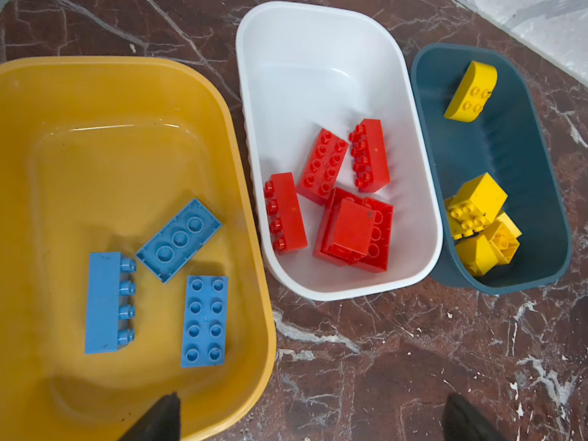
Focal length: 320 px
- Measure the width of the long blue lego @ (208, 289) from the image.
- Best guess: 3.1 centimeters.
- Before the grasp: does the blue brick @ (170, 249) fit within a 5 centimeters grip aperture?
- Yes.
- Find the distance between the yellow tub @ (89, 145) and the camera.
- Somewhere near 26.7 centimeters.
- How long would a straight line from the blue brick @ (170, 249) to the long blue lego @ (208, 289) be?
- I'd say 4.5 centimeters.
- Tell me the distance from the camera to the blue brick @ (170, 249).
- It's 26.5 centimeters away.
